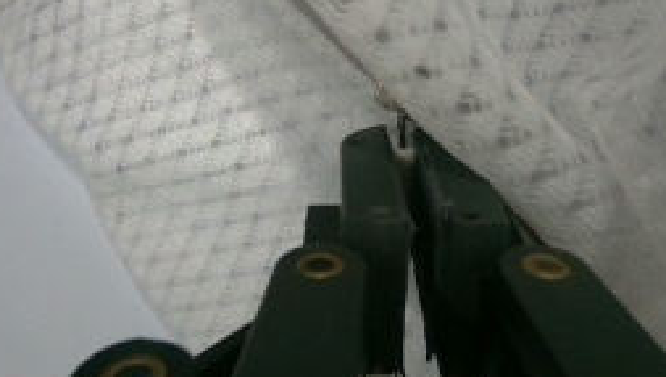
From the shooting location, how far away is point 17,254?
0.470 ft

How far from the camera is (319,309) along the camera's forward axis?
2.45 inches

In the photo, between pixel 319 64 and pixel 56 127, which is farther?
pixel 56 127

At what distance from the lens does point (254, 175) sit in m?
0.112

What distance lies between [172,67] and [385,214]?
0.196ft

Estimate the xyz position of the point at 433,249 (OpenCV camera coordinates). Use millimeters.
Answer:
(14, 8, 80)

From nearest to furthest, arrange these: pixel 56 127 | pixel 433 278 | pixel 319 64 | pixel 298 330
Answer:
1. pixel 298 330
2. pixel 433 278
3. pixel 319 64
4. pixel 56 127

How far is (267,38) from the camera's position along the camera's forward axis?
0.107 m

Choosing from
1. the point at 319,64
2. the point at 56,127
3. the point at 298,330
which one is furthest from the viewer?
the point at 56,127

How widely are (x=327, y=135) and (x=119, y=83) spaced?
0.155ft

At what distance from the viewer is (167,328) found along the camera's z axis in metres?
0.135

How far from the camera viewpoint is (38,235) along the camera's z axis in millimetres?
143

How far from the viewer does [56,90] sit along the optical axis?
0.131m

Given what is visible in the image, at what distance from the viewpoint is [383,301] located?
0.077 metres

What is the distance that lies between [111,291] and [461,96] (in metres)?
0.097

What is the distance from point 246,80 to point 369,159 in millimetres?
34

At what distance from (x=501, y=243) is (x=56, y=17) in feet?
0.329

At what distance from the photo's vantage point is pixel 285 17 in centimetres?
10.5

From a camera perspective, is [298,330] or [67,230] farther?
[67,230]

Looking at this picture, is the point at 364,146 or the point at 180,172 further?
the point at 180,172

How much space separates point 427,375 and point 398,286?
0.041 m

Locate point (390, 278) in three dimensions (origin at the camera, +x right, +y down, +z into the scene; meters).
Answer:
(0.008, 0.012, 0.076)

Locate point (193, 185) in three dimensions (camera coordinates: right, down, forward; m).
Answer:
(-0.029, -0.001, 0.119)
